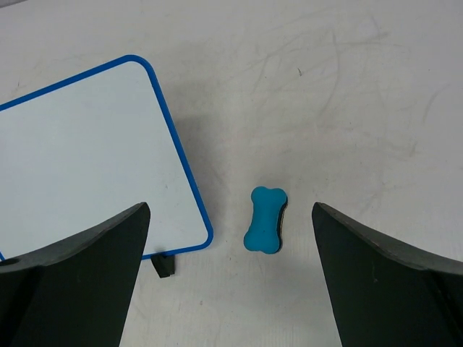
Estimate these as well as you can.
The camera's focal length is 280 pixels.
Looking at the image, how far left or right of the fingertips is the whiteboard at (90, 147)? No need to be exact. Use a full sentence. The lateral offset of the whiteboard from the gripper fingertips is 0.15 m left.
What distance is the blue eraser from the robot's fingertips? No need to be exact. Use a full sentence. The straight-line distance between the gripper tips and the blue eraser is 0.16 m.
How deep is the whiteboard relative to the fingertips, in the gripper's pointing direction? No need to be exact. Use a full sentence. The forward offset of the whiteboard from the gripper's fingertips along the approach axis is 0.13 m.
